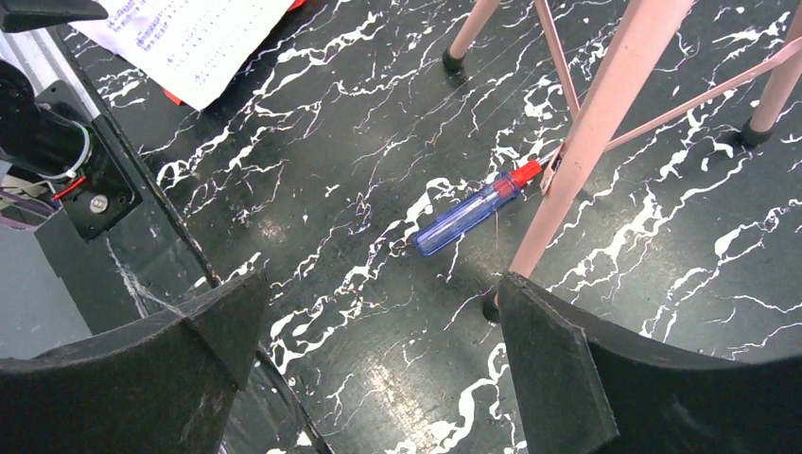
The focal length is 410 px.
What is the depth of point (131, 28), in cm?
46.6
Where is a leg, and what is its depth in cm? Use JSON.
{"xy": [758, 128], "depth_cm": 29.8}
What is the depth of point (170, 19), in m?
0.459
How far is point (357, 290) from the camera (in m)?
0.350
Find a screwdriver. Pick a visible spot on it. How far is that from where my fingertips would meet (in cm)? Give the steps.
Where the fingertips would meet: at (380, 280), depth ≈ 14.9 cm
Screwdriver: at (485, 200), depth ≈ 33.1 cm
Ahead = object depth − fingertip depth = 33.1 − 14.9 = 18.2 cm
Right of the fingertips ≈ 7.5 cm
Down from the fingertips ≈ -4.2 cm
Distance = √(ahead² + right² + down²) = √(18.2² + 7.5² + (-4.2)²) = 20.1 cm
